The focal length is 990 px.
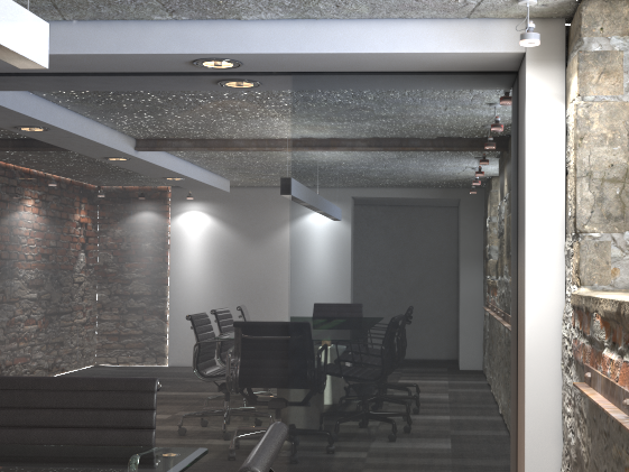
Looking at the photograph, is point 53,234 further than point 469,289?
Yes

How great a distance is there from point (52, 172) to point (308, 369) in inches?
57.2

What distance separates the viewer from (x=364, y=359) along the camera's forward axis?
4313mm

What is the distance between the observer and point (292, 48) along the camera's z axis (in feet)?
13.2

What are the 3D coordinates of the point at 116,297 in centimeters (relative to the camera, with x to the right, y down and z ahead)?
(-88, 27, 449)

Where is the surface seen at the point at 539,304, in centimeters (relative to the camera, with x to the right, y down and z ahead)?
(88, 27, 385)

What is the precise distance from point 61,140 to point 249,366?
1.32 meters

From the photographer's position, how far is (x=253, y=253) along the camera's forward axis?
4.42m

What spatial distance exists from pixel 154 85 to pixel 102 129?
0.99 ft

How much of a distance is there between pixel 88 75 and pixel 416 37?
154 cm

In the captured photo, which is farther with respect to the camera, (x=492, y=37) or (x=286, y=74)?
(x=286, y=74)

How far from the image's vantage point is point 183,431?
443 cm

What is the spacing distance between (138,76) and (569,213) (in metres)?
2.03

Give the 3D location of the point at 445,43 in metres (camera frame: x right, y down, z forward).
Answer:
(0.52, -0.77, 3.94)

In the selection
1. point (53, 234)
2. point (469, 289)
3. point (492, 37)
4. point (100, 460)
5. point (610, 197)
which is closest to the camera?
point (100, 460)

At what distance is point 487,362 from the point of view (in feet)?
13.9

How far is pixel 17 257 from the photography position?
4.56 m

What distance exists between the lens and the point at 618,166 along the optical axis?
3.51 metres

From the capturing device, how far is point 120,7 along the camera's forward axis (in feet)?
12.8

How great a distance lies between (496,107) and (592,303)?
4.96ft

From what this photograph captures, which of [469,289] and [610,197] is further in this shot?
[469,289]

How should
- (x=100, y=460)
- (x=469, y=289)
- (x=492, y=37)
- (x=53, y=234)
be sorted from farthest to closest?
(x=53, y=234) > (x=469, y=289) > (x=492, y=37) > (x=100, y=460)

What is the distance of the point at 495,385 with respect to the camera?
167 inches
